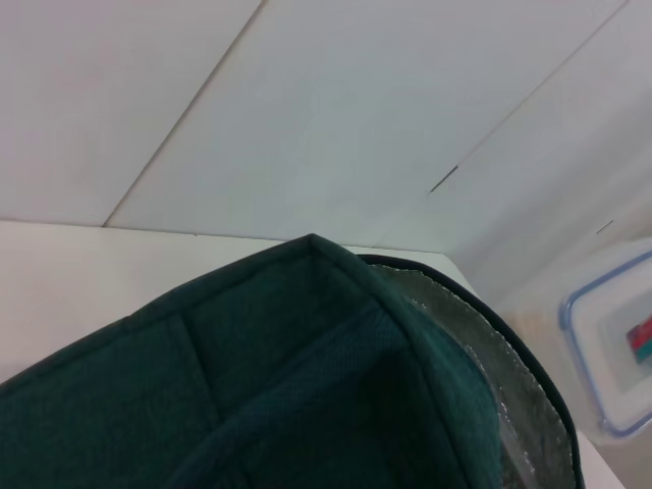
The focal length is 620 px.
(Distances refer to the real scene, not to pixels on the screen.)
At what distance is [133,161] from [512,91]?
39.1cm

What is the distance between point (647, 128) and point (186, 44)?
0.811m

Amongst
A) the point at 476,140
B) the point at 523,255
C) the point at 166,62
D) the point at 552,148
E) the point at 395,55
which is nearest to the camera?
the point at 166,62

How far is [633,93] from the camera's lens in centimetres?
80.2

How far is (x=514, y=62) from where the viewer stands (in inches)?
23.12

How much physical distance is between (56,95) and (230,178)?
0.562 feet

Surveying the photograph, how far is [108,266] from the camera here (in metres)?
0.457

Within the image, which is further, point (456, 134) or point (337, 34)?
point (456, 134)

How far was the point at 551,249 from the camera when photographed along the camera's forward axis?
4.093 feet

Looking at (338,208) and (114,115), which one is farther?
(338,208)

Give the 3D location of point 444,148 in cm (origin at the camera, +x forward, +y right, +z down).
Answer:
(65.8, 13.2, -10.5)

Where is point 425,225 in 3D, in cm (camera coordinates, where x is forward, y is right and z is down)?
(80.9, 13.8, -2.8)

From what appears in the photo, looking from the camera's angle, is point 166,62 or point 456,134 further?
point 456,134

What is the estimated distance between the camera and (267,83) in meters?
0.439

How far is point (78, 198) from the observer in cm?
43.9

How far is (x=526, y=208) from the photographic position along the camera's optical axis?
0.960 metres

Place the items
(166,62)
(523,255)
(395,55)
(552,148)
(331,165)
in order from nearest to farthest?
(166,62)
(395,55)
(331,165)
(552,148)
(523,255)

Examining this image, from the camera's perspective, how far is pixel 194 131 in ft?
1.451

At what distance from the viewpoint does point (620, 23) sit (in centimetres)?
63.4

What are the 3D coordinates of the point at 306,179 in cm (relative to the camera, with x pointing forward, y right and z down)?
(56.9, -1.3, -6.2)

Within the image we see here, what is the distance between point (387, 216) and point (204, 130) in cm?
32.6

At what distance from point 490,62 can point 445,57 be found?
6.5 cm

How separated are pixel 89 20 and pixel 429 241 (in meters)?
0.613
